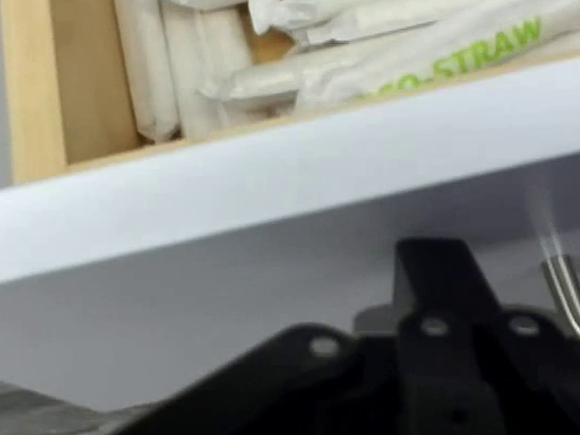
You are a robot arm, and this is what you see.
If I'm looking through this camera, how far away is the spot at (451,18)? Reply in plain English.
The spot at (451,18) sits about 9.0 inches away.
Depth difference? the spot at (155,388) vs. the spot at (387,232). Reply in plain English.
2.9 inches more distance.
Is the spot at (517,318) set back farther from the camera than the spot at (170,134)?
nope
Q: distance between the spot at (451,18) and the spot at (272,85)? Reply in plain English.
approx 2.2 inches
